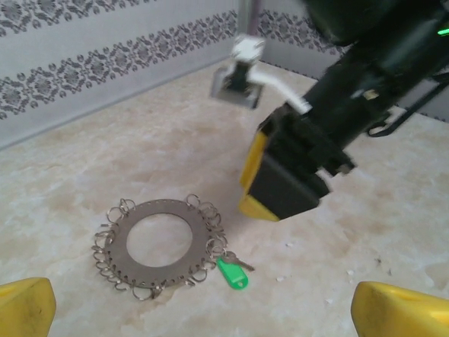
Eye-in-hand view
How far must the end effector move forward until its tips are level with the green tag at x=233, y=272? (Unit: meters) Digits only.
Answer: 0.20
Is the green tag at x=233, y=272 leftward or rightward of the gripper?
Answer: right
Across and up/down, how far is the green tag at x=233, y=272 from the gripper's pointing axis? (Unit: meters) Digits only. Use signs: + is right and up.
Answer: (0.04, -0.17)
